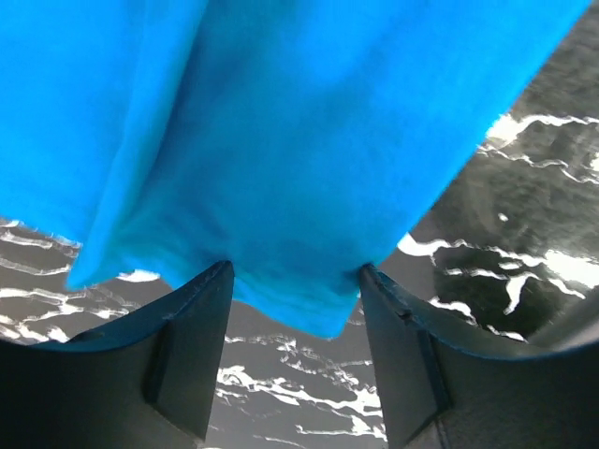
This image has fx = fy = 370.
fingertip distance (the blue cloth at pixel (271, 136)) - 0.06 meters
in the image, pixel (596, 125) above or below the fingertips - above
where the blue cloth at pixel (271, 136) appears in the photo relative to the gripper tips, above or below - above
